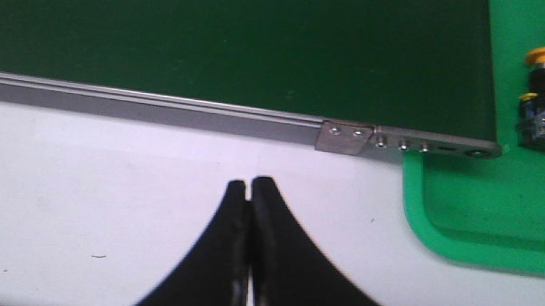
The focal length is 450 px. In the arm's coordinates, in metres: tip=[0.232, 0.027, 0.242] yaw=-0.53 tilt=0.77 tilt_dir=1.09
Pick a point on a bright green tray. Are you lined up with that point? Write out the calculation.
Bright green tray: at (477, 211)
Going straight down, the gripper lands at: (277, 262)
Gap right in the picture: about 0.148 m
Gap up in the picture: about 0.032 m
Picture right, in the arm's axes = (cos(yaw), sin(yaw)) = (cos(-0.53), sin(-0.53)) = (0.863, -0.506)
Picture up, in the arm's axes = (-sin(yaw), cos(yaw)) = (0.506, 0.863)
Move = gap right * picture right + gap up * picture up = 0.148 * (0.863, -0.506) + 0.032 * (0.506, 0.863) = (0.144, -0.047) m
New position = tip + move = (0.232, 0.027) + (0.144, -0.047) = (0.376, -0.020) m
Distance to move = sqrt(0.144^2 + (-0.047)^2) = 0.151 m
Lined up (within 0.02 m)? 0.151 >= 0.02, so no
